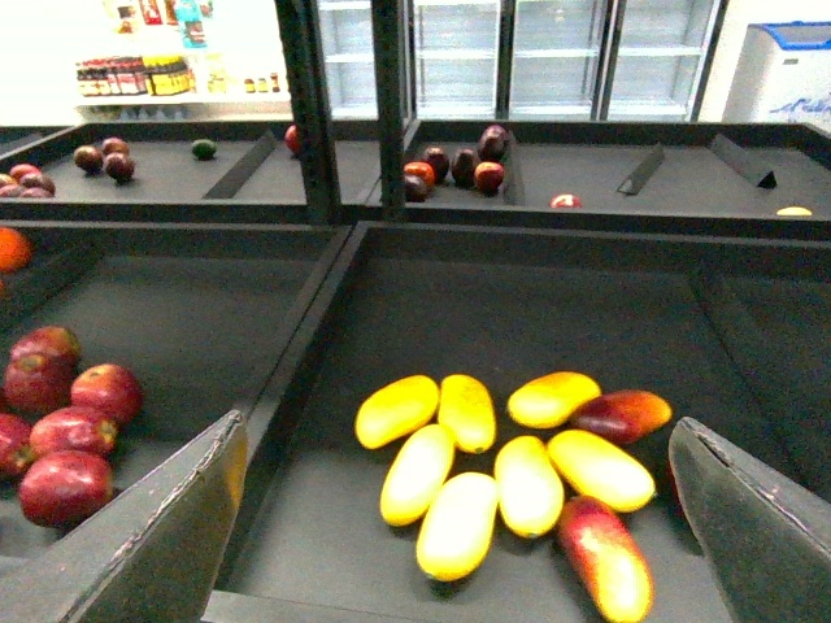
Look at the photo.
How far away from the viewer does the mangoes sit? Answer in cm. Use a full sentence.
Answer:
In this image, the depth of the mangoes is roughly 48.4 centimetres.
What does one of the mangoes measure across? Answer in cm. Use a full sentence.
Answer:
The width of one of the mangoes is 6.7 centimetres.
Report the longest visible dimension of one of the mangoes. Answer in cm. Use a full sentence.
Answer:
Taking its longest dimension, one of the mangoes measures about 11.1 centimetres.
